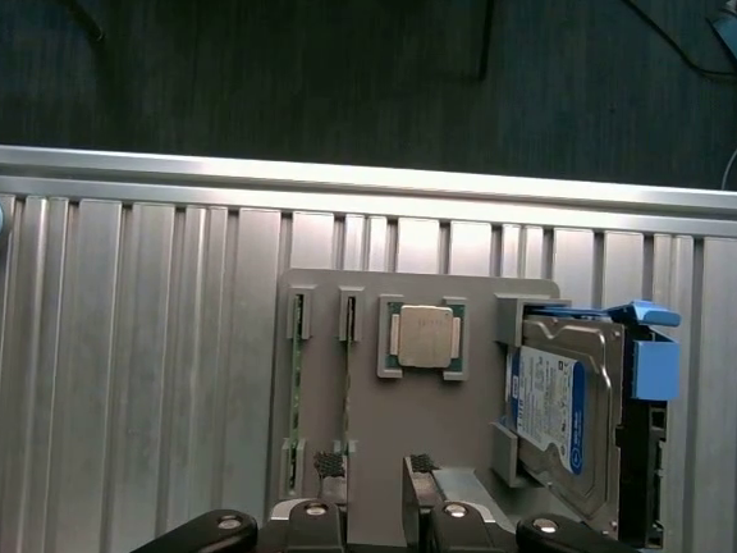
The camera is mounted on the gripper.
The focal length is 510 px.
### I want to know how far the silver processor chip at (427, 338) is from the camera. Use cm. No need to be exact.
~36 cm.

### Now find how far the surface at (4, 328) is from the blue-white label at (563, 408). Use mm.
~386 mm.

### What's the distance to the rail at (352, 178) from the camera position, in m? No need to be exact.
~0.38 m.

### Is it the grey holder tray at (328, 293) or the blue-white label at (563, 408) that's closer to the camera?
The blue-white label.

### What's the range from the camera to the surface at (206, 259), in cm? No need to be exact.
~37 cm.

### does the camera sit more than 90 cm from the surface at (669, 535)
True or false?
False.

